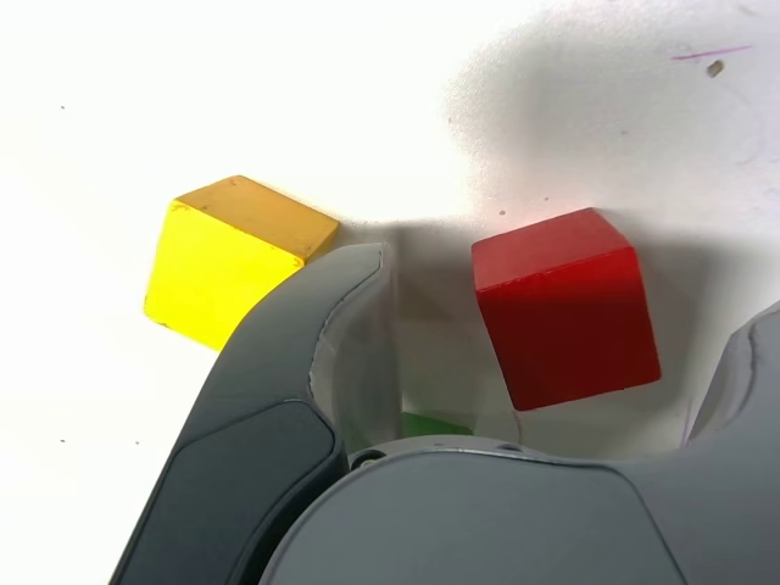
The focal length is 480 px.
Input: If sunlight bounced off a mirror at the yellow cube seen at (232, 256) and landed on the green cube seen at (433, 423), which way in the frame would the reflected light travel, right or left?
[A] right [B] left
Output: A
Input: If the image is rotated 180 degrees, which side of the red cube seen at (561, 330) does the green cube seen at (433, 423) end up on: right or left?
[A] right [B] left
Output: A
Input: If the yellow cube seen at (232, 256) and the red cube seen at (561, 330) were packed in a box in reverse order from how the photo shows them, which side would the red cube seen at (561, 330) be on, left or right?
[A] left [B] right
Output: A
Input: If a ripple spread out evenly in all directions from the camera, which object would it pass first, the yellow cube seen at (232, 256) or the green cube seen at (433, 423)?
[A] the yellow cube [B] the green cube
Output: A
